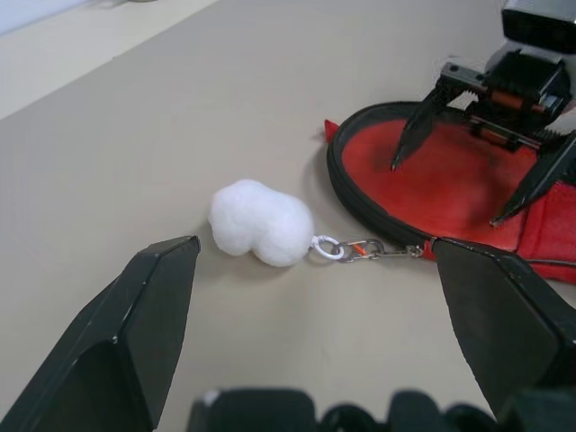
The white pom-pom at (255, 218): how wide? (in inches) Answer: 1.4 inches
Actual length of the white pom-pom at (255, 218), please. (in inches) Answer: 2.3 inches
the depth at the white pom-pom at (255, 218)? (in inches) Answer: 7.6 inches
